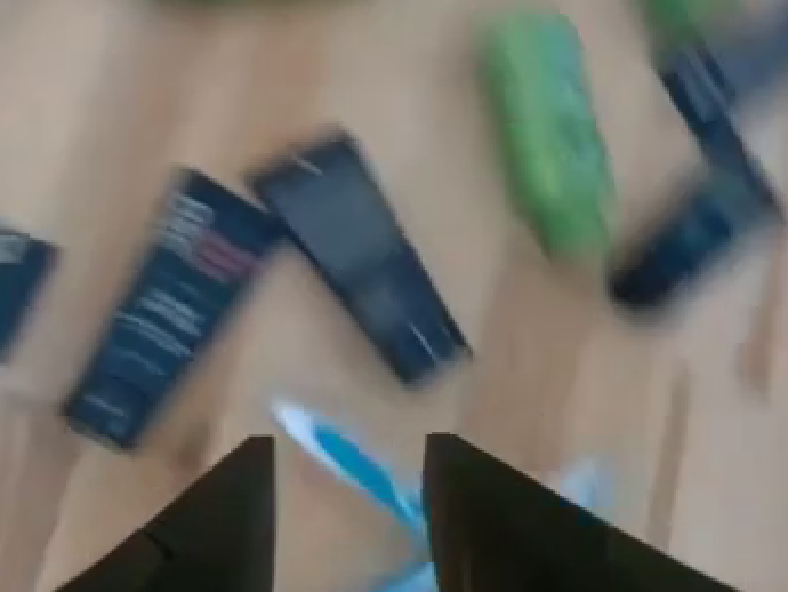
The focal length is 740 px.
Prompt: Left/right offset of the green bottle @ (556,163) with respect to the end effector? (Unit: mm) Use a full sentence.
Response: Lining my fingers up with the green bottle @ (556,163) takes a sideways move of 98 millimeters right.

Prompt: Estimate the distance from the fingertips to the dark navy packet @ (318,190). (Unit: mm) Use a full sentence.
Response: The gap between the jaw tips and the dark navy packet @ (318,190) is about 192 millimeters.

